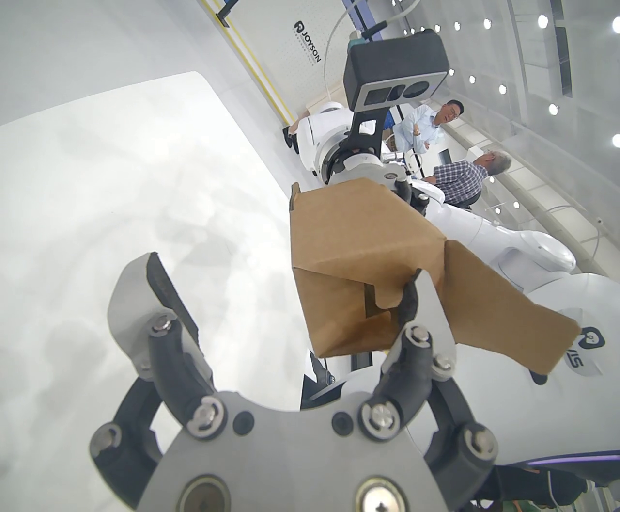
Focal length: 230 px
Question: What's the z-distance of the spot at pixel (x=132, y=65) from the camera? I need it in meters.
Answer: 1.131 meters.

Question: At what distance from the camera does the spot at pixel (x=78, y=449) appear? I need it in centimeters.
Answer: Looks like 18.1 centimeters.

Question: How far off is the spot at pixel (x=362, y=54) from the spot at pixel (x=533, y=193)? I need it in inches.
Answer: Close to 224.5 inches.

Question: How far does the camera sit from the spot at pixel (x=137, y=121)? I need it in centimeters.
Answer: Around 34.6 centimeters.

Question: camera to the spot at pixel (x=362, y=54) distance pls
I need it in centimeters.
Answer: Around 14.7 centimeters.

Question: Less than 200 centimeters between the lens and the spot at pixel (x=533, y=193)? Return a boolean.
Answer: False

